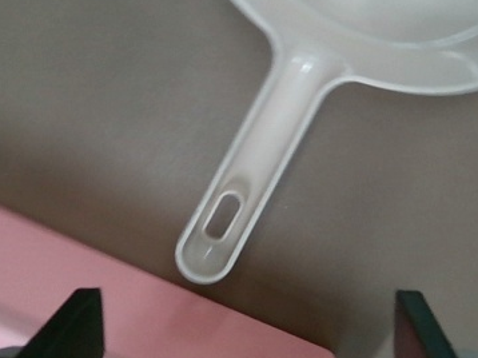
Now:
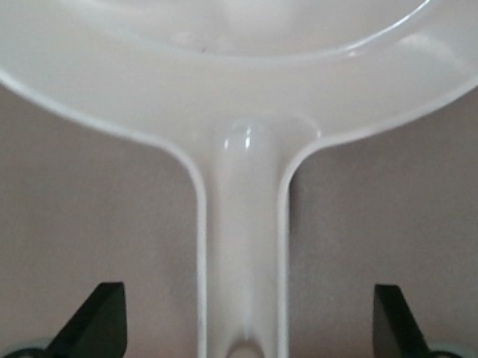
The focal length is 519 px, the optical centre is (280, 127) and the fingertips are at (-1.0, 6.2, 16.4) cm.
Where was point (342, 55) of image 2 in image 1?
[381, 43]
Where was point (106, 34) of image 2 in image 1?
out of view
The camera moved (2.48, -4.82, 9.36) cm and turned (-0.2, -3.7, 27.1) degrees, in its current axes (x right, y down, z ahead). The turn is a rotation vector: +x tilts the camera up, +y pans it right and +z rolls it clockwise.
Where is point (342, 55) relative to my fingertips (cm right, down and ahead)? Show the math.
Match in image 1: (381, 43)
Lens distortion: small
Corrected for the turn = (381, 43) rotated by (0.2, 3.7, -27.1) degrees = (364, -5)
Shift in y = -5 - 55 = -60 px
Pixels from centre = -5 - 127 = -132 px
Depth = (focal length × move down - pixels from centre × move ahead) / shift = (519 × (-4.82) - (-132) × 9.36) / (-60) = (-2501.58 - (-1235.52)) / (-60) = -1266.06 / (-60) = 21.1 cm
Right of the camera = (x - centre x) × depth / focal length = (342 - 280) × 21.1 / 519 = 2.5 cm
Down from the camera = (y - centre y) × depth / focal length = (55 - 127) × 21.1 / 519 = -2.9 cm
From the fingertips = (right, down, depth) - fingertips = (2.5, -2.9, 21.1) - (-1.0, 6.2, 16.4) = (3.5, -9.1, 4.7) cm
Is that point where the fingertips would close? no
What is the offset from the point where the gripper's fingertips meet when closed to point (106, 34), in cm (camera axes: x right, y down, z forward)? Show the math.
Match in image 1: out of view, so can't triangulate
Depth ≈ 20.5 cm
Right of the camera = (x - centre x) × depth / focal length = (106 - 280) × 20.5 / 519 = -6.9 cm
Down from the camera = (y - centre y) × depth / focal length = (34 - 127) × 20.5 / 519 = -3.7 cm
From the fingertips = (right, down, depth) - fingertips = (-6.9, -3.7, 20.5) - (-1.0, 6.2, 16.4) = (-5.9, -9.9, 4.1) cm
Is that point where the fingertips would close? no
